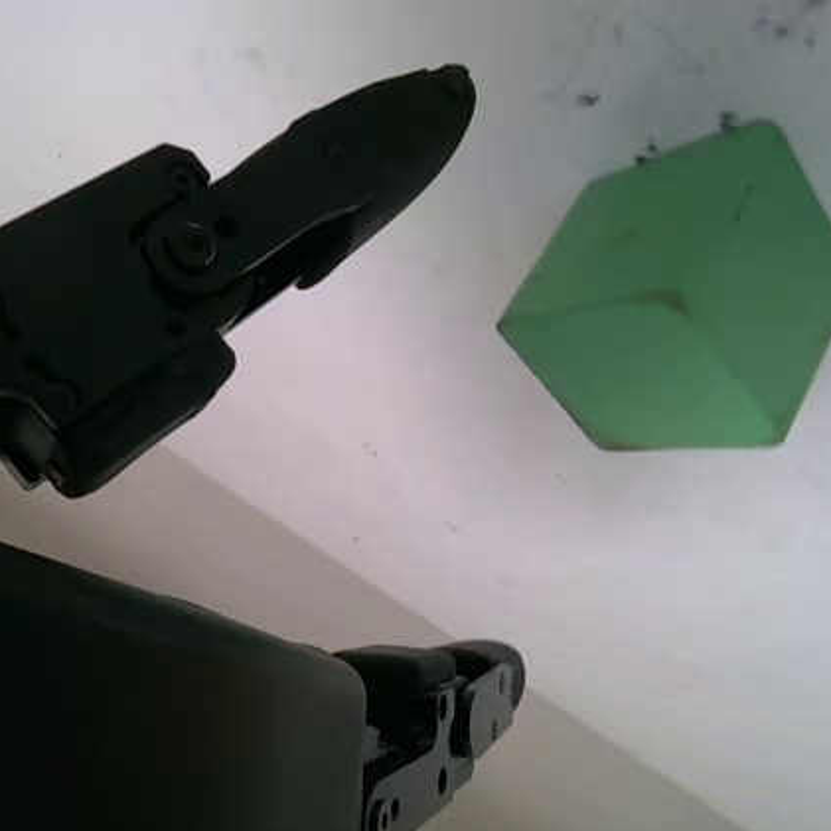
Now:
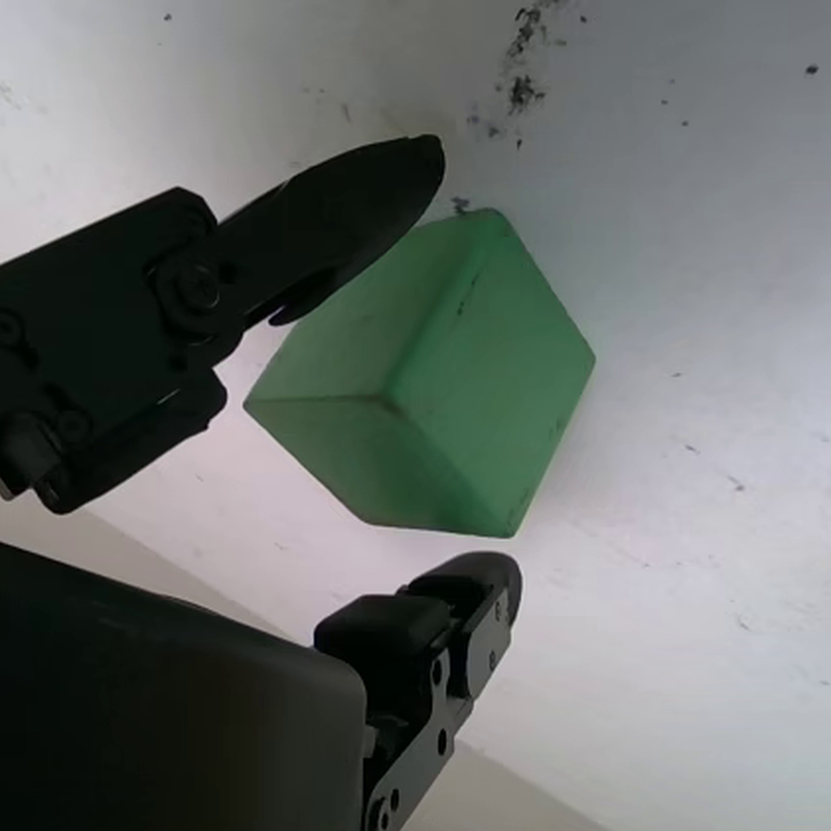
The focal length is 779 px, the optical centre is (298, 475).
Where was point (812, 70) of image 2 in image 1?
out of view
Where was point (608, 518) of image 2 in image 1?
out of view
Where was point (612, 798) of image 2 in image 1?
[790, 810]
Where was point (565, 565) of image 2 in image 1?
[779, 522]
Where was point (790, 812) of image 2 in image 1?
out of view
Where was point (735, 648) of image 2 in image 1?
out of view
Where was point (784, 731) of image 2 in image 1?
out of view
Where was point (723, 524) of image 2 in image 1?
out of view
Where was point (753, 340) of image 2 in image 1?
out of view
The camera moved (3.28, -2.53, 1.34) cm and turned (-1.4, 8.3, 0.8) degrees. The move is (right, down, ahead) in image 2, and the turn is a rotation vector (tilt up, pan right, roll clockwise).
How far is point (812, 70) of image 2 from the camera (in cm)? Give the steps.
In image 1: out of view, so can't triangulate
Depth by eye ≈ 10.8 cm
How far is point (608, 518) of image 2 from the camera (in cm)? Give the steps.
In image 1: out of view, so can't triangulate
Depth by eye ≈ 23.7 cm
